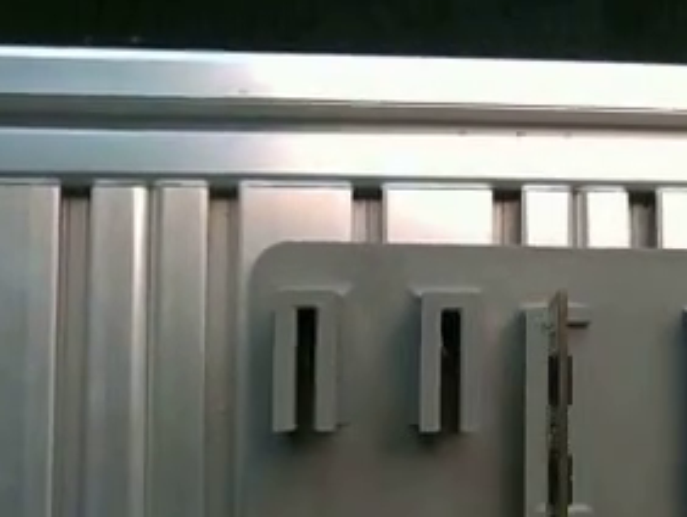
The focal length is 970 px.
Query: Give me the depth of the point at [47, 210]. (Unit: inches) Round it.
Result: 11 inches
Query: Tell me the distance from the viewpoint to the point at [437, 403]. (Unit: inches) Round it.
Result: 9 inches
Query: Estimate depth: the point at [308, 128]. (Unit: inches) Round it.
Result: 11 inches
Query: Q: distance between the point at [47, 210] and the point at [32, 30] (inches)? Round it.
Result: 36 inches
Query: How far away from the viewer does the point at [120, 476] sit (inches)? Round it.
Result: 11 inches
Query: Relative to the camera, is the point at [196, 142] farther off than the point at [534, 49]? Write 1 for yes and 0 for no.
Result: 0
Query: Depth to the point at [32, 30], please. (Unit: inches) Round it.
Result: 44 inches
